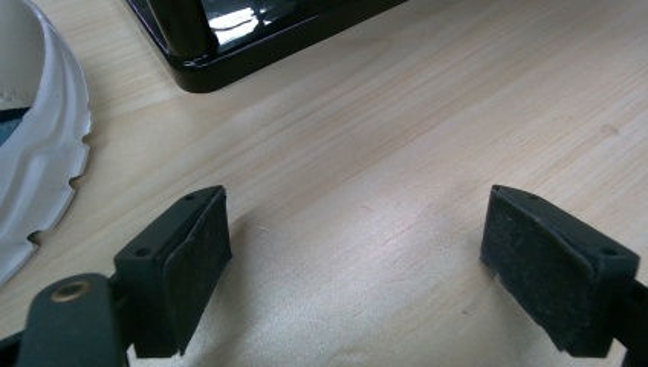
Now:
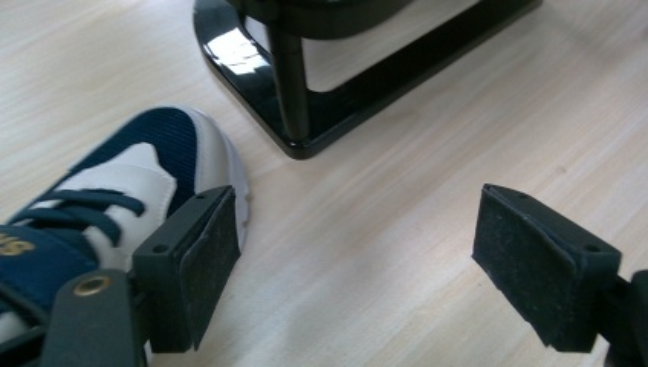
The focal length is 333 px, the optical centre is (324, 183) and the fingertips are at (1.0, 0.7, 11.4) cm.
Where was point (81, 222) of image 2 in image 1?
out of view
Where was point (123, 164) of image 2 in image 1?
out of view
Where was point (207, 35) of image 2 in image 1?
out of view
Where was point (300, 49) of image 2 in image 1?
out of view
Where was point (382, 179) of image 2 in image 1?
[320, 127]
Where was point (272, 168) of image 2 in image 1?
[151, 103]
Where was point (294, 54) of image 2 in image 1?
out of view
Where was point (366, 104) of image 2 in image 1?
[308, 18]
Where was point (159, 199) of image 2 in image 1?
out of view
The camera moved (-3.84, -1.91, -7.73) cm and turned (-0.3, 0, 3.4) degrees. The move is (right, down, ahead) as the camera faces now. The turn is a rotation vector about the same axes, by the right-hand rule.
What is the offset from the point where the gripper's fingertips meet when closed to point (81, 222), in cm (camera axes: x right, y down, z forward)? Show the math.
Same point in image 1: out of view, so can't triangulate
Depth ≈ 12.1 cm
Right of the camera = (x - centre x) · depth / focal length = (81 - 324) · 12.1 / 333 = -8.8 cm
Down from the camera = (y - centre y) · depth / focal length = (222 - 183) · 12.1 / 333 = 1.4 cm
From the fingertips = (right, down, depth) - fingertips = (-8.8, 1.4, 12.1) - (1.0, 0.7, 11.4) = (-9.8, 0.7, 0.7) cm
Between the fingers? no
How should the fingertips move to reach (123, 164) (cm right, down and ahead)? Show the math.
Same point in image 1: out of view, so can't triangulate
Depth ≈ 15.3 cm
Right of the camera = (x - centre x) · depth / focal length = (123 - 324) · 15.3 / 333 = -9.2 cm
Down from the camera = (y - centre y) · depth / focal length = (164 - 183) · 15.3 / 333 = -0.9 cm
From the fingertips = (right, down, depth) - fingertips = (-9.2, -0.9, 15.3) - (1.0, 0.7, 11.4) = (-10.2, -1.6, 3.9) cm
Between the fingers? no
